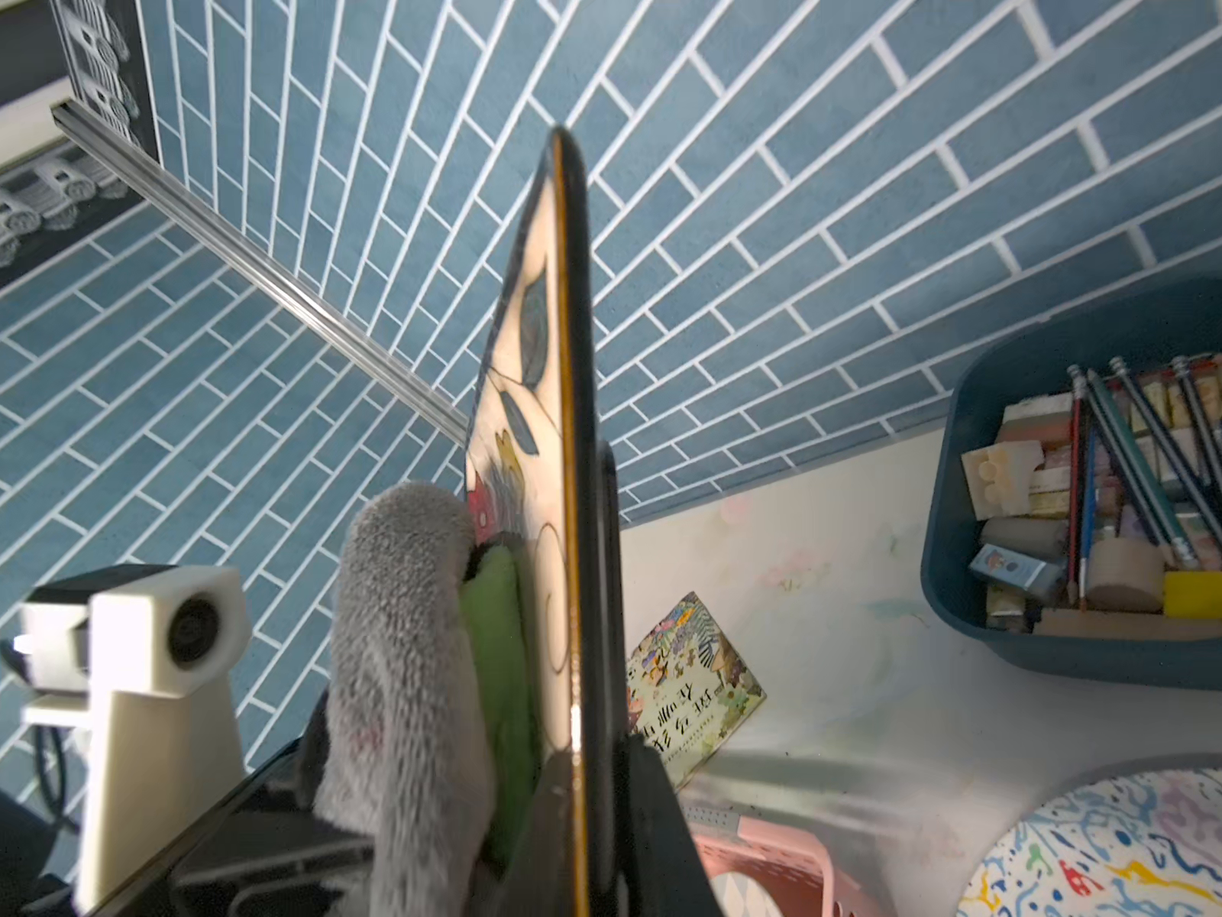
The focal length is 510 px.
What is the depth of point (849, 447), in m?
0.585
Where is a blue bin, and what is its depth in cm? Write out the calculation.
Pixel: (1195, 329)
Edge pixels: (1118, 299), (1118, 682)
Size in the image = 682 − 299 = 383 px
Actual size ≈ 24.4 cm
Depth = focal length × actual size / size in the image = 510 × 24.4 / 383 = 32.5 cm
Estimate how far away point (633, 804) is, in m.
0.071
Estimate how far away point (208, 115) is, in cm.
59.8
